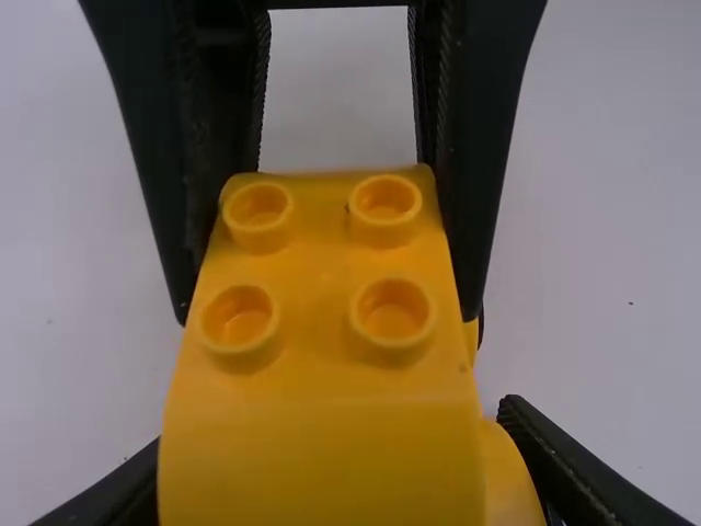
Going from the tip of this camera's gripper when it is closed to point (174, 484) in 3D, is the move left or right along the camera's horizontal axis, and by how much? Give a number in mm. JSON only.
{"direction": "left", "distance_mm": 22}

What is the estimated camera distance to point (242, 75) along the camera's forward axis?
0.092 m

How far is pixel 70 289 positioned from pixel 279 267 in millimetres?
99

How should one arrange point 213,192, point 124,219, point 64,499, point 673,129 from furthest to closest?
point 673,129
point 124,219
point 64,499
point 213,192

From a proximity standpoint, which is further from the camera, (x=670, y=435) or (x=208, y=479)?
(x=670, y=435)

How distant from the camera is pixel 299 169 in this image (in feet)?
0.515

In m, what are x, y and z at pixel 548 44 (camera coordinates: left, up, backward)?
(-0.092, 0.109, -0.208)

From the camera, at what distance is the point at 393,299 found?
0.058 metres

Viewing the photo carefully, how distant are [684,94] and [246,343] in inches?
8.57

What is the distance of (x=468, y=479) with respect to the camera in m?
0.049

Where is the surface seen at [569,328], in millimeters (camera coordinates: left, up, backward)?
(-58, -17, -118)

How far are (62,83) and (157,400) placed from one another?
0.168m

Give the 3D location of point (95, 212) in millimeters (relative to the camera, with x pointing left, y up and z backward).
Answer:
(91, 19, -146)

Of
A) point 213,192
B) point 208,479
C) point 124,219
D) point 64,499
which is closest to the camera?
point 208,479

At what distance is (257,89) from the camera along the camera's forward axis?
0.319 ft

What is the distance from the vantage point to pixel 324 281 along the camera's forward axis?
61 mm

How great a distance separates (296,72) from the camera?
0.196 meters

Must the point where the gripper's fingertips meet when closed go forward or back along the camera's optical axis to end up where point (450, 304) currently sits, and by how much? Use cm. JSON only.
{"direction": "back", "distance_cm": 3.6}

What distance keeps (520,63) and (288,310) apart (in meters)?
0.046

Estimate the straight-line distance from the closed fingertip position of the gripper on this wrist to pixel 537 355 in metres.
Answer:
0.051

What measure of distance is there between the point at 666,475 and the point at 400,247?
0.087 metres

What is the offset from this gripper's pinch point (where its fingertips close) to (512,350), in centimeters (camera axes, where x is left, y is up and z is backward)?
(-4.0, 1.2, -1.9)

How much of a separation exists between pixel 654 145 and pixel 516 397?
5.27 inches

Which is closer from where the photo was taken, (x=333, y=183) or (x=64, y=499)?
(x=333, y=183)

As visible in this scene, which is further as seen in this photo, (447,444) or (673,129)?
(673,129)

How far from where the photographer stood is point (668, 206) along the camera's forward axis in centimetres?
14.4

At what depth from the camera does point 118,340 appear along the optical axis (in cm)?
11.7
